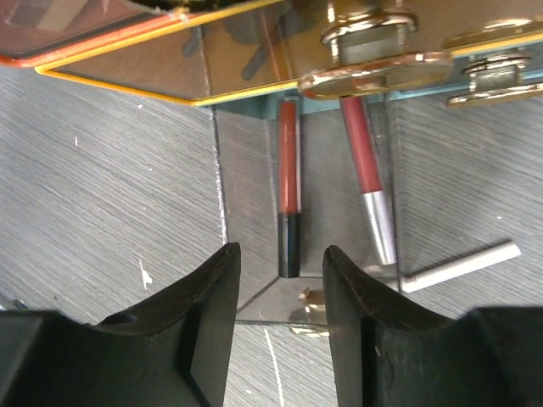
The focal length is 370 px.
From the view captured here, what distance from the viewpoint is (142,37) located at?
8.4 cm

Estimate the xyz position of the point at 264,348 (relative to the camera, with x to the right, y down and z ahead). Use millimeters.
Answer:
(-5, 100, 249)

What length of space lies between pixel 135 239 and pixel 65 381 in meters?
0.258

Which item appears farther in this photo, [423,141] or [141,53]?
[423,141]

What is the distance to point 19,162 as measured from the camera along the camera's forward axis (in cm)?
32.5

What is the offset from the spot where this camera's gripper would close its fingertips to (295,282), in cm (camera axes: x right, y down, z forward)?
(1.2, 2.9, 7.5)

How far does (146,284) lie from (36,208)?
0.128 metres

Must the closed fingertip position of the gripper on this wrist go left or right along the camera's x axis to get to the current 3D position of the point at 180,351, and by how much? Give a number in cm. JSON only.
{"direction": "left", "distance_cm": 2.0}

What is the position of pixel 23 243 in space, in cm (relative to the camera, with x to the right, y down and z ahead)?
(-22.2, 3.6, 33.5)

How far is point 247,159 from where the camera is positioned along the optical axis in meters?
0.238

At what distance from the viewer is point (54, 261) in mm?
322

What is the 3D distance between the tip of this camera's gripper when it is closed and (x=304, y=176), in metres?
0.085

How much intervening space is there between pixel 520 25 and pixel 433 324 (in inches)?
3.66

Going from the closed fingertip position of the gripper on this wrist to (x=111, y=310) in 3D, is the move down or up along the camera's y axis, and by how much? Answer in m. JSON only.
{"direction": "down", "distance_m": 0.068}

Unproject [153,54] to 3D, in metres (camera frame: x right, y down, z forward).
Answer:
(-0.031, -0.039, 0.098)

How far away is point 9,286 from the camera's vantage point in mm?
350

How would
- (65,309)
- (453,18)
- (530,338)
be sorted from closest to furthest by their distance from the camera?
(530,338) → (453,18) → (65,309)

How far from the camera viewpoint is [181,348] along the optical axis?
2.62 inches

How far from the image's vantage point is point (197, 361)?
0.077 m

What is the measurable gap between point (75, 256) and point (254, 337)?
6.68 inches

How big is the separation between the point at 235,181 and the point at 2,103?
23.4 centimetres

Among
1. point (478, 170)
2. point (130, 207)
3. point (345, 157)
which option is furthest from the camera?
point (130, 207)

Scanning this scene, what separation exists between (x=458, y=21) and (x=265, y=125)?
14.4cm

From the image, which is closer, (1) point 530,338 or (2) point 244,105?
(1) point 530,338

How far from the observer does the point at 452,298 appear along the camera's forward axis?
0.198m

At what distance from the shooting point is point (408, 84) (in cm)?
10.3

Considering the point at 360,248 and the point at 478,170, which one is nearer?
the point at 478,170
